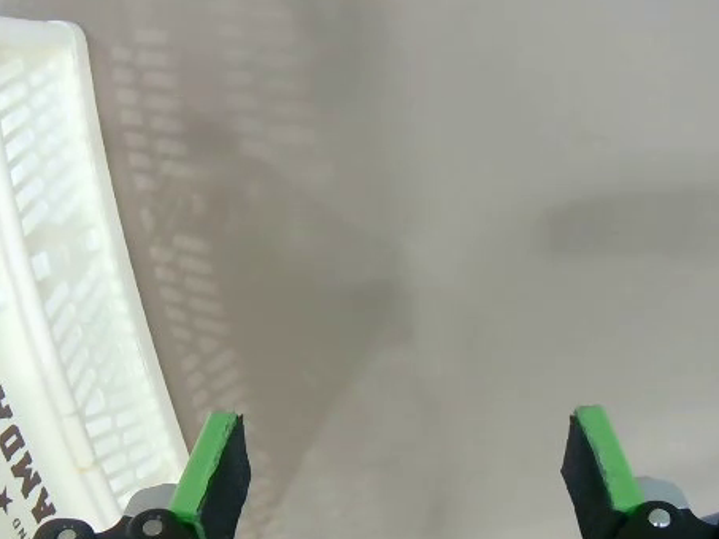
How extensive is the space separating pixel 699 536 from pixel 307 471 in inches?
10.53

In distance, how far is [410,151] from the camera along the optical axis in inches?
10.33

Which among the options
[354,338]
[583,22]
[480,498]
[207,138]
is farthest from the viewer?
[480,498]

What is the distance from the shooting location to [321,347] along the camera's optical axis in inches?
11.67

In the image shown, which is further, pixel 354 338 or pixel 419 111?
pixel 354 338

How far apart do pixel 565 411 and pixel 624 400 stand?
0.03m

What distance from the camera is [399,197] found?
0.883 feet

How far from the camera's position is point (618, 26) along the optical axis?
23.4cm

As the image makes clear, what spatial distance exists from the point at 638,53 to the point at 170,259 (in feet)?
0.84

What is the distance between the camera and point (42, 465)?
203mm

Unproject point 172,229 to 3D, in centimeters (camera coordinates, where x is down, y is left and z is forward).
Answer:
(-2.1, 9.6, 28.5)

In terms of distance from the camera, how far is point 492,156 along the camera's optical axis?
259mm

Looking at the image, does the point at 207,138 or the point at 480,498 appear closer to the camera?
the point at 207,138

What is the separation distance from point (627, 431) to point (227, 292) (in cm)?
23.5

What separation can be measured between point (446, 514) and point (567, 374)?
11.3cm

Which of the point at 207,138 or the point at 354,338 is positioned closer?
the point at 207,138

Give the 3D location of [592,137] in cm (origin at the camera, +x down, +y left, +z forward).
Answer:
(-6.2, -11.0, 25.1)

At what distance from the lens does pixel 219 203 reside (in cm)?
27.8

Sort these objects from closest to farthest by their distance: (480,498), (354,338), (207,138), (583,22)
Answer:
(583,22)
(207,138)
(354,338)
(480,498)

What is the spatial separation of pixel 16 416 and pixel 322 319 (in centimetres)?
15.5

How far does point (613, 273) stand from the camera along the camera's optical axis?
10.63 inches

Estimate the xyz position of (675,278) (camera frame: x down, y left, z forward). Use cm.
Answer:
(0.5, -16.3, 26.7)

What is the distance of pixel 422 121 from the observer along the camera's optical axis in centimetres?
25.8
